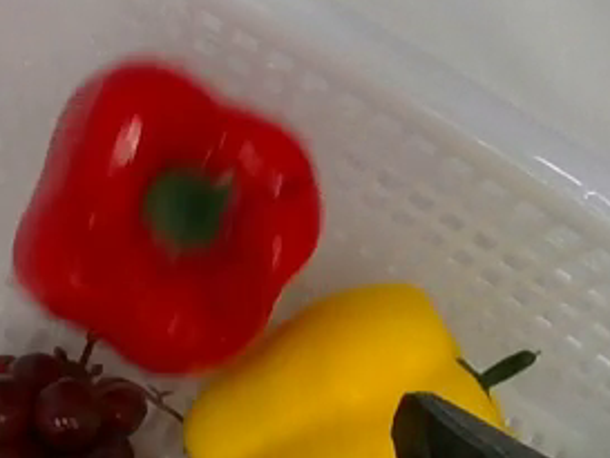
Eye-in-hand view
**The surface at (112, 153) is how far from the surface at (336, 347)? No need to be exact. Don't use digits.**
eight centimetres

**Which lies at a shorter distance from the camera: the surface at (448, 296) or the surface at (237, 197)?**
the surface at (237, 197)

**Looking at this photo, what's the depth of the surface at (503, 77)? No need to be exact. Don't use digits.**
thirty-three centimetres

